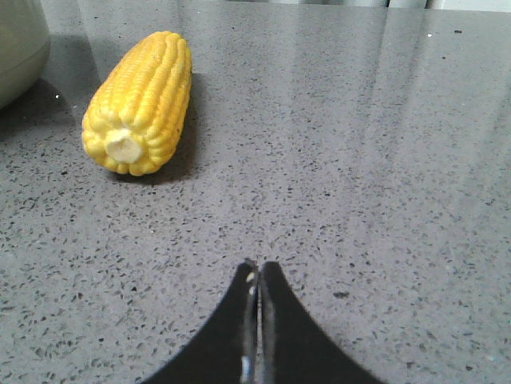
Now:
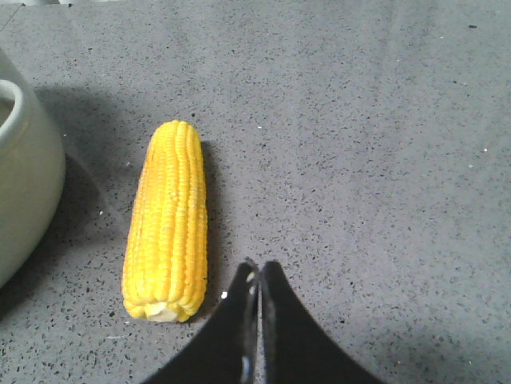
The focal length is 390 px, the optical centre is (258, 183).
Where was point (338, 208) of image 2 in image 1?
[329, 120]
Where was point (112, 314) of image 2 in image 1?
[64, 173]
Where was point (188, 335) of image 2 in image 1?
[150, 193]
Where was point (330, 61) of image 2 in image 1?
[326, 39]
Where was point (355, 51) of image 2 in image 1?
[350, 36]
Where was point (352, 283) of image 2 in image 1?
[341, 168]
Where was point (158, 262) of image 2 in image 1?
[129, 90]
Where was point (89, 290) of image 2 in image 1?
[43, 154]
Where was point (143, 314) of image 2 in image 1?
[101, 149]
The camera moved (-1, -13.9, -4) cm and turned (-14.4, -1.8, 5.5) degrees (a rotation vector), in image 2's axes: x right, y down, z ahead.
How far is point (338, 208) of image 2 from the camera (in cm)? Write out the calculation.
Same point in image 1: (329, 120)
Lens distortion: small
Corrected for the turn = (329, 120) rotated by (14.4, 1.8, -5.5) degrees = (336, 4)
Disparity in y = 4 - 208 = -204 px
Pixels from centre = 4 - 183 = -179 px
Depth = (focal length * move down - pixels from centre * move ahead) / disparity = (390 * (-13.9) - (-179) * (-4)) / (-204) = (-5421 - 716) / (-204) = -6137 / (-204) = 30.1 cm
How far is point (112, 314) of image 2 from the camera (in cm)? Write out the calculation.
Same point in image 1: (64, 173)
Lens distortion: small
Corrected for the turn = (64, 173) rotated by (14.4, 1.8, -5.5) degrees = (68, 92)
Disparity in y = 92 - 314 = -222 px
Pixels from centre = 92 - 183 = -91 px
Depth = (focal length * move down - pixels from centre * move ahead) / disparity = (390 * (-13.9) - (-91) * (-4)) / (-222) = (-5421 - 364) / (-222) = -5785 / (-222) = 26.1 cm
